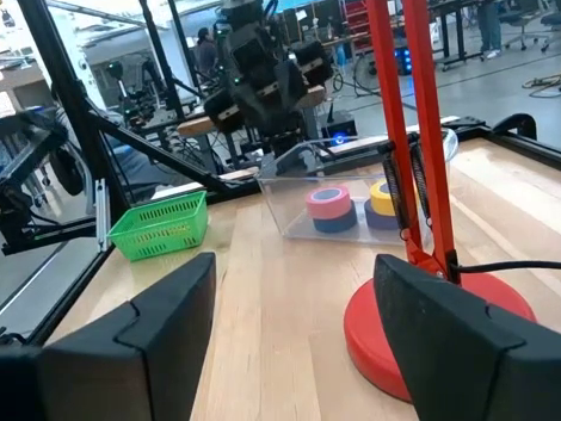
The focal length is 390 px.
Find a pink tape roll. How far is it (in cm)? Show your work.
Pixel: (328, 199)
Edges: (306, 202), (351, 202)
Span in the image = 351 − 306 = 45 px
Physical span ≈ 5.8 cm
Distance = focal length × physical span ÷ span in the image = 390 × 5.8 ÷ 45 = 50.3 cm
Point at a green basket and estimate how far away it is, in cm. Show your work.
Pixel: (161, 228)
Edges: (111, 239), (207, 216)
Span in the image = √((207 − 111)² + (239 − 216)²) = 99 px
Physical span ≈ 15.4 cm
Distance = focal length × physical span ÷ span in the image = 390 × 15.4 ÷ 99 = 60.7 cm
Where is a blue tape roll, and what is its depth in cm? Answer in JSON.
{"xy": [339, 224], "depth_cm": 49.5}
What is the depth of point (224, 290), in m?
0.47
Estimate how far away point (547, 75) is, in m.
3.75
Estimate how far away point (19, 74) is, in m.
4.28
